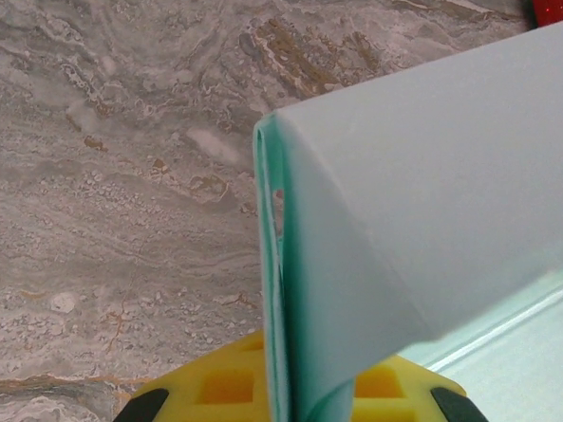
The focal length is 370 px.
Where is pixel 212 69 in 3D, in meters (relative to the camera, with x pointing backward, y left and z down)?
(-0.227, 0.042, -0.086)

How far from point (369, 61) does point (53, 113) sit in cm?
20.8

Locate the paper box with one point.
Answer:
[440,193]

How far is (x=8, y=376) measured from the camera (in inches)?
6.90

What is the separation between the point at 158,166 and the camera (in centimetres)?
21.0

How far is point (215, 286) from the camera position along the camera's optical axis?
0.214 metres

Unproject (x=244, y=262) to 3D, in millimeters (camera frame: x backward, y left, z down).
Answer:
(-222, 22, 30)

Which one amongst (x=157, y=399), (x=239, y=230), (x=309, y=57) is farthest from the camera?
(x=309, y=57)

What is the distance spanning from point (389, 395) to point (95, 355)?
174 mm

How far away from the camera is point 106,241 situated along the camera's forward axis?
0.196 meters

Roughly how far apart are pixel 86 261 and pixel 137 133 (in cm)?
7.3

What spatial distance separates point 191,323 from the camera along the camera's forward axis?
20.8 centimetres

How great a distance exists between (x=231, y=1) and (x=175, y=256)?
0.163 metres

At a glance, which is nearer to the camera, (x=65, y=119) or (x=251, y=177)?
(x=65, y=119)

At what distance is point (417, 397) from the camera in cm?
5.9

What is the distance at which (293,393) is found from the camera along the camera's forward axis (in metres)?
0.067

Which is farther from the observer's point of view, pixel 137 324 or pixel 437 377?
pixel 137 324

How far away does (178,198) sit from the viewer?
21.2 cm
